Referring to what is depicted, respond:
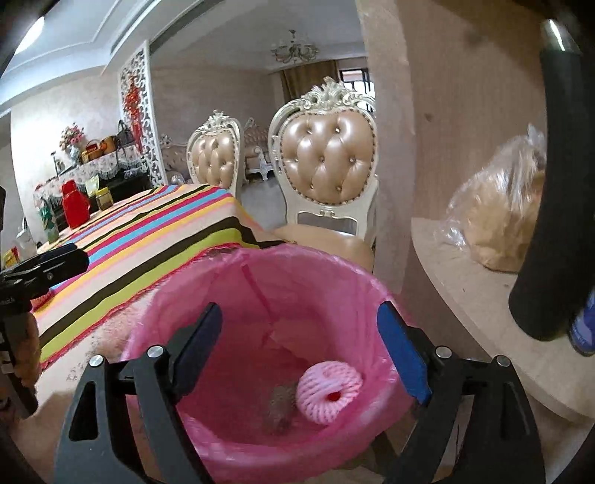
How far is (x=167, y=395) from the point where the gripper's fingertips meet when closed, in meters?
0.09

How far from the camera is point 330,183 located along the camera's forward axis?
0.88 m

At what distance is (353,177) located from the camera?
2.706 ft

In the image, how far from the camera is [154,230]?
45.2cm

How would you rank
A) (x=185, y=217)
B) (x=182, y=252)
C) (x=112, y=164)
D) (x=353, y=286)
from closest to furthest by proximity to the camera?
(x=353, y=286), (x=182, y=252), (x=185, y=217), (x=112, y=164)

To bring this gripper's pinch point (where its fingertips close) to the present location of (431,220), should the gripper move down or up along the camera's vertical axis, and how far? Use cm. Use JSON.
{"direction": "up", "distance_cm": 7.1}

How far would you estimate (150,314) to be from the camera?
180mm

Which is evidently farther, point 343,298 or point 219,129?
point 219,129

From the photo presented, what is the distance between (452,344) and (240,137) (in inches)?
51.94

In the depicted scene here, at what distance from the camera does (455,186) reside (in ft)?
0.77

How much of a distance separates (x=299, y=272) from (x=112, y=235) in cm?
56.4

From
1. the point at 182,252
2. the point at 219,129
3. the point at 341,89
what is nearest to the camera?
the point at 182,252

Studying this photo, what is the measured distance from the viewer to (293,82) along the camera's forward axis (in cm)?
465.0

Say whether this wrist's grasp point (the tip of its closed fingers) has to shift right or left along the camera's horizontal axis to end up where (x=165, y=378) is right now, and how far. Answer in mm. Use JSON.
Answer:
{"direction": "left", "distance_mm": 47}

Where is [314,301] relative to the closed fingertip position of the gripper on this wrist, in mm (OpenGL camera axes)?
(17, -33, -154)

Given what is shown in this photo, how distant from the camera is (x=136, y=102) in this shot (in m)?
1.87

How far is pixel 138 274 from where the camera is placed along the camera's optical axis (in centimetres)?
28.8

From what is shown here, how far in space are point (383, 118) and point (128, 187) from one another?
120.42 inches

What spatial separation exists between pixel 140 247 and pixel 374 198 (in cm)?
77.4

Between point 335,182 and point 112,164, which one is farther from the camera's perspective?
point 112,164

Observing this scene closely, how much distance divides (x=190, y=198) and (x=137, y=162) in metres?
2.63

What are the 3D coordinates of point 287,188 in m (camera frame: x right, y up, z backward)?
(-0.057, 0.262, -1.021)

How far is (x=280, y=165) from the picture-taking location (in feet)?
3.25

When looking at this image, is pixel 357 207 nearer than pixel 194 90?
Yes

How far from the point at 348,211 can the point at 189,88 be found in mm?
3996

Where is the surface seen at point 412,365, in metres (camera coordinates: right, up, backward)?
(0.042, -0.044, -0.069)

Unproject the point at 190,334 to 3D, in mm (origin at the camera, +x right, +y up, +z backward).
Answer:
(-44, -36, -80)
